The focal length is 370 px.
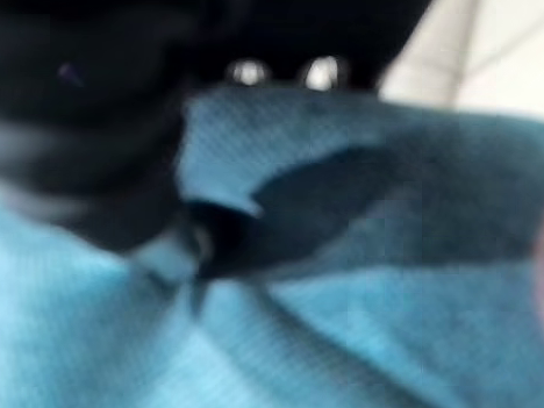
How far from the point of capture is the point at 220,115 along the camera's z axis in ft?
0.276

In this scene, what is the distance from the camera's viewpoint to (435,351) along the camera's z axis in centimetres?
7.9

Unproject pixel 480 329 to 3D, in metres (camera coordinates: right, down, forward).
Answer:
(0.046, 0.028, 0.082)

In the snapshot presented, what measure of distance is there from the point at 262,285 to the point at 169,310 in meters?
0.023

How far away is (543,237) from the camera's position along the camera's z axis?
0.292 ft

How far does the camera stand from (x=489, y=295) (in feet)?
0.276

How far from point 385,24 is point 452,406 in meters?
0.079

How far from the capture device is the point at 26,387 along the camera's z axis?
0.243 ft

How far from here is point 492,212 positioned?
0.088 metres

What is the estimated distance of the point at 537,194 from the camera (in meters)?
0.091

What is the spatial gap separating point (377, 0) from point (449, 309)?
6.4cm

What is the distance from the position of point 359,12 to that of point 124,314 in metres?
0.079

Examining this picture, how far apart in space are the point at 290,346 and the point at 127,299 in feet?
0.128

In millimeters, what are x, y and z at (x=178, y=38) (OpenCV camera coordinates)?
(-13, -23, 53)

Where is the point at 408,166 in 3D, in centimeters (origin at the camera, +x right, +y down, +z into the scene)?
(3.1, -0.8, 8.8)

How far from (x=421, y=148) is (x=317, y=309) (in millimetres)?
44

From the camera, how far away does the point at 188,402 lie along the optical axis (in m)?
0.078

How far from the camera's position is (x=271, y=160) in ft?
0.280
